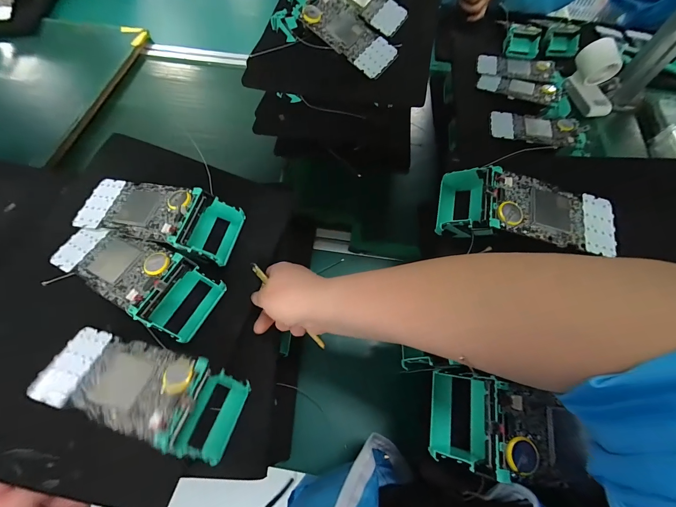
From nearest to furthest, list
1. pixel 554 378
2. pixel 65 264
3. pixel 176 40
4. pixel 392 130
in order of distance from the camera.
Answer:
pixel 554 378
pixel 65 264
pixel 392 130
pixel 176 40

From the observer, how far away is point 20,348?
10.77 inches

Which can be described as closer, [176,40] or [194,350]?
[194,350]

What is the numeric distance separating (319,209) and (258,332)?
255mm

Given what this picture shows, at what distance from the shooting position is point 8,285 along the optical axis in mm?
296

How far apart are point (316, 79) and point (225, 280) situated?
0.353 m

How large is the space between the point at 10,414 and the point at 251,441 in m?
0.205

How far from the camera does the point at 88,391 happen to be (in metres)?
0.263

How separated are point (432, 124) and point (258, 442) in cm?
60.5

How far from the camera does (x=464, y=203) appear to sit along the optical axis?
0.345 meters

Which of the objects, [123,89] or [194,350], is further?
[123,89]

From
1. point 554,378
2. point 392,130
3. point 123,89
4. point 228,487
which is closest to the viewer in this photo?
point 554,378

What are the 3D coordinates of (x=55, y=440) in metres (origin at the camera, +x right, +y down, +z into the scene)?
(-0.242, 0.160, 0.256)

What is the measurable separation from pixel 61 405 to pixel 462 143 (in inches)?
23.79

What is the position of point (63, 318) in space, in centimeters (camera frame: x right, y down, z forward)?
(-27.3, 6.5, 29.7)

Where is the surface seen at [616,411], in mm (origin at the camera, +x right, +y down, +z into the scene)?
(146, 83, 157)

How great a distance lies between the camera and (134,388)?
0.263 meters

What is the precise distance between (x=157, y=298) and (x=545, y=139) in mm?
574

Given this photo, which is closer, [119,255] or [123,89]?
[119,255]

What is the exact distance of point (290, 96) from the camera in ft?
1.619

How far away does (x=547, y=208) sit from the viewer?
30.2 centimetres

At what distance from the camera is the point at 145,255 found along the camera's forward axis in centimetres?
30.7

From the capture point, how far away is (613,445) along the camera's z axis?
158 mm
